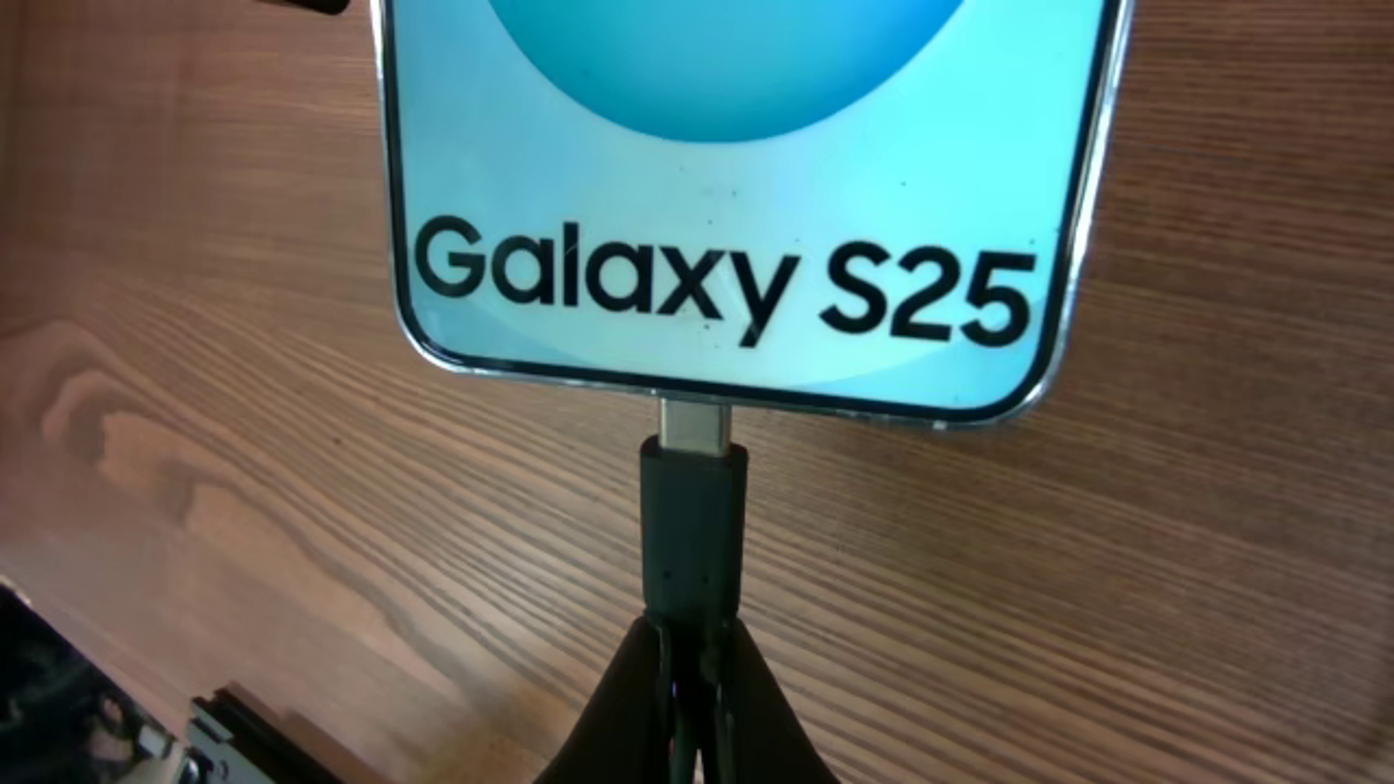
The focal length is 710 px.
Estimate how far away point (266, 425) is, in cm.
41.9
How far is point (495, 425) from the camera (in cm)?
33.4
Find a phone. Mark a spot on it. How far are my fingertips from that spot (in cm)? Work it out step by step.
Where the fingertips would meet: at (688, 649), depth ≈ 9.5 cm
Phone: at (743, 197), depth ≈ 6.9 cm
Forward = object depth - fingertip depth = 6.9 - 9.5 = -2.6 cm
Right of the fingertips ≈ 0.5 cm
Down from the fingertips ≈ -5.4 cm
Distance = √(forward² + right² + down²) = √((-2.6)² + 0.5² + (-5.4)²) = 6.0 cm
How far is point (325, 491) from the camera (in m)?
0.393
